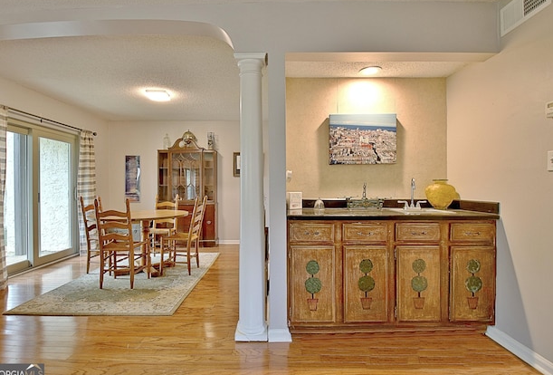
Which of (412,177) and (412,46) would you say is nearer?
(412,46)

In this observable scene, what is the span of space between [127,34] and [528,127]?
302cm

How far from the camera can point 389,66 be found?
296cm

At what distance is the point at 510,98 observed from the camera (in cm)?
233

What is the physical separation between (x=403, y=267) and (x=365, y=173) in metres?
1.05

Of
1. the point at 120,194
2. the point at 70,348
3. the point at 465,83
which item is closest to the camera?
the point at 70,348

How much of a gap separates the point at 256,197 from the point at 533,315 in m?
1.95

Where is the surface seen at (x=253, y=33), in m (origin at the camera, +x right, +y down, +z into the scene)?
(-0.16, -1.09, 2.38)

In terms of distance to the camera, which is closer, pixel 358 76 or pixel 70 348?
pixel 70 348

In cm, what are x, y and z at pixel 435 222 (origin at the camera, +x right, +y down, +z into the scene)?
(118, 26, 251)

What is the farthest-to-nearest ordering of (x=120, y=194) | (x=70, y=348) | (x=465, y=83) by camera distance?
1. (x=120, y=194)
2. (x=465, y=83)
3. (x=70, y=348)

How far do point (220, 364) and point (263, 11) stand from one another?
7.81 ft

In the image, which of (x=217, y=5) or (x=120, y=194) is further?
(x=120, y=194)

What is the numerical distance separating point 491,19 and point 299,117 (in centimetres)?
163

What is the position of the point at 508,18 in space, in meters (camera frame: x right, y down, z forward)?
(1.57, -1.15, 2.29)

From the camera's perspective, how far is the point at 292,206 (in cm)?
293

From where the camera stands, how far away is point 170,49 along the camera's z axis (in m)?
3.12

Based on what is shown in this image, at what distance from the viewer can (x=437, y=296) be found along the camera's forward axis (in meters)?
2.50

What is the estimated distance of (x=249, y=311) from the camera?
241cm

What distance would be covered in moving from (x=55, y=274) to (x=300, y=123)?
3.62 metres

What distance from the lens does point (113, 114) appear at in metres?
5.81

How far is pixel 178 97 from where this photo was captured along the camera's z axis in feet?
15.6

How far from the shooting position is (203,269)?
4.45 m
